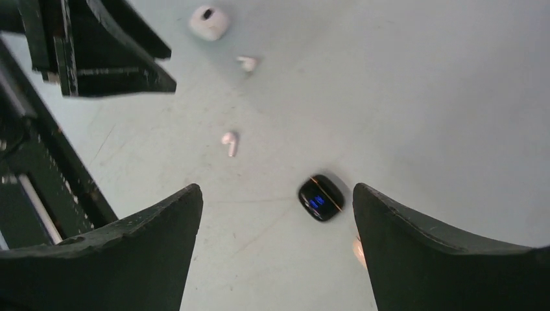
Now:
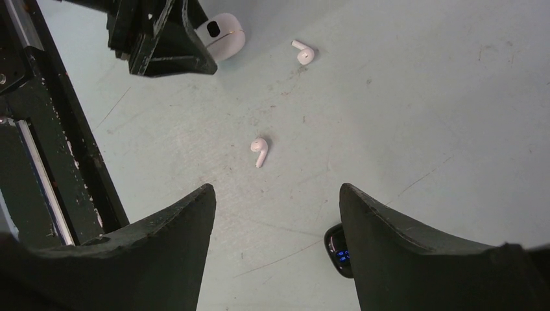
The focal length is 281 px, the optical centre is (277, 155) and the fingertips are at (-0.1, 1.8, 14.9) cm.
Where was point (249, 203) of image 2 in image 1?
[231, 188]
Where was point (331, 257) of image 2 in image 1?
[308, 210]
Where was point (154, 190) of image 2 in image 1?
[147, 202]
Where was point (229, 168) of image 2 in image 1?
[208, 164]
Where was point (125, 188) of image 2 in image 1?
[122, 209]
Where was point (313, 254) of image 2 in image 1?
[294, 215]
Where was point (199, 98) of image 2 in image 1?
[173, 117]
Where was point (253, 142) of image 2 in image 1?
[223, 136]
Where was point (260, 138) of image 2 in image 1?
[228, 132]
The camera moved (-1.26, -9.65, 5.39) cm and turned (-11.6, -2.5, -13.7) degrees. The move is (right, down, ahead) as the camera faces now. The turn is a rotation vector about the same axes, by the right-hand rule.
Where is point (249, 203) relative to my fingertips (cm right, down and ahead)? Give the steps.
In image 1: (231, 188)
Lens distortion: small
Corrected for the turn = (231, 188) rotated by (11.6, 2.5, 13.7) degrees = (244, 121)
Shift in y = 121 - 203 = -82 px
Pixels from centre = 121 - 155 = -34 px
Depth = (focal length · move down - pixels from centre · move ahead) / shift = (281 · (-9.65) - (-34) · 5.39) / (-82) = (-2711.65 - (-183.26)) / (-82) = -2528.39 / (-82) = 30.8 cm
Right of the camera = (x - centre x) · depth / focal length = (249 - 277) · 30.8 / 281 = -3.1 cm
Down from the camera = (y - centre y) · depth / focal length = (203 - 155) · 30.8 / 281 = 5.3 cm
From the fingertips = (right, down, depth) - fingertips = (-3.1, 5.3, 30.8) - (-0.1, 1.8, 14.9) = (-3.0, 3.5, 15.9) cm
Between the fingers? no
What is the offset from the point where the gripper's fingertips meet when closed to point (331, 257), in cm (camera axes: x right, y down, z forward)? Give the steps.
In image 1: (308, 210)
Lens distortion: small
Corrected for the turn = (308, 210) rotated by (11.6, 2.5, 13.7) degrees = (313, 160)
Shift in y = 160 - 257 = -97 px
Pixels from centre = 160 - 155 = 5 px
Depth = (focal length · move down - pixels from centre · move ahead) / shift = (281 · (-9.65) - 5 · 5.39) / (-97) = (-2711.65 - 26.95) / (-97) = -2738.6 / (-97) = 28.2 cm
Right of the camera = (x - centre x) · depth / focal length = (331 - 277) · 28.2 / 281 = 5.4 cm
Down from the camera = (y - centre y) · depth / focal length = (257 - 155) · 28.2 / 281 = 10.2 cm
From the fingertips = (right, down, depth) - fingertips = (5.4, 10.2, 28.2) - (-0.1, 1.8, 14.9) = (5.5, 8.4, 13.3) cm
Between the fingers? no
